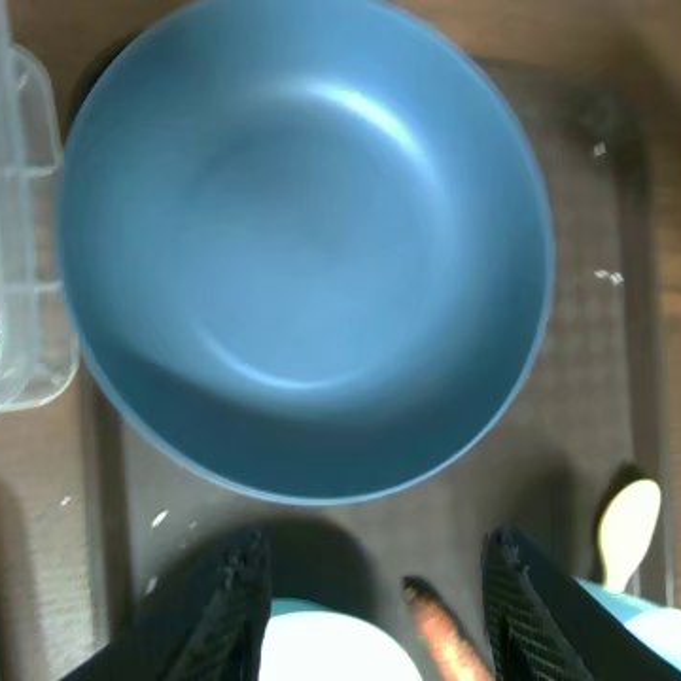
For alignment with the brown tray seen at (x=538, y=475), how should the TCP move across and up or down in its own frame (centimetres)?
Right 9.1 centimetres / down 14.0 centimetres.
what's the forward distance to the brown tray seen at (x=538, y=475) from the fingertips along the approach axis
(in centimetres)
19.7 centimetres.
